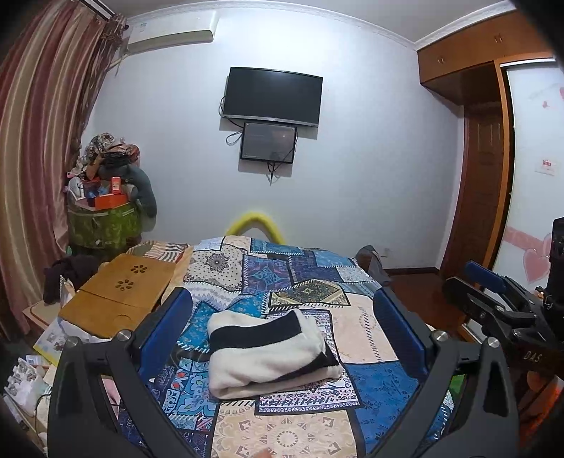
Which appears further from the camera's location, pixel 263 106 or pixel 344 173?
pixel 344 173

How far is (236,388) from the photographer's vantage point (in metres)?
0.276

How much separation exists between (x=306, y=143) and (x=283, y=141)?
0.207m

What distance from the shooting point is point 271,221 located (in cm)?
174.6

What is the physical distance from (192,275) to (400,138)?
6.478ft

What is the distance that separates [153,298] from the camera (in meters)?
0.619

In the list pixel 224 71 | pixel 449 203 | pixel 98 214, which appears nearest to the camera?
pixel 98 214

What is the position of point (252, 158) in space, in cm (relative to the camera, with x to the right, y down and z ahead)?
(-21.8, -51.3, 152.9)

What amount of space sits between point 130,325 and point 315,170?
62.37 inches

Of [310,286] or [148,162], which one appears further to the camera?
[148,162]

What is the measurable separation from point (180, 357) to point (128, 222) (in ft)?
4.502

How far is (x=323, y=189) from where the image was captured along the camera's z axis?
5.702 feet

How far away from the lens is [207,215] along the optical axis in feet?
5.512

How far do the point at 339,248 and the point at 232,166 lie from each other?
115.4 cm

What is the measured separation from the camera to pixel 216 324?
17.79 inches

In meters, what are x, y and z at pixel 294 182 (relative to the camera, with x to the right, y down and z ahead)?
(0.101, -0.364, 1.694)

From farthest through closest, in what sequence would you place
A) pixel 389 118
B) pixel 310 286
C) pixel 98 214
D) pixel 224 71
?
pixel 389 118 > pixel 224 71 > pixel 98 214 > pixel 310 286

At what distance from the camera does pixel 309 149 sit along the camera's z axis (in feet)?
5.343

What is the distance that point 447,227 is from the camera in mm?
1984

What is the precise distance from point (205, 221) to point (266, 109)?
0.998 metres

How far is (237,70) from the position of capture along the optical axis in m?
1.314

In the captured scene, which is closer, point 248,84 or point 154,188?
point 248,84

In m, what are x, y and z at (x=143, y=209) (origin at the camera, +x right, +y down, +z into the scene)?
(-1.110, -0.151, 1.488)
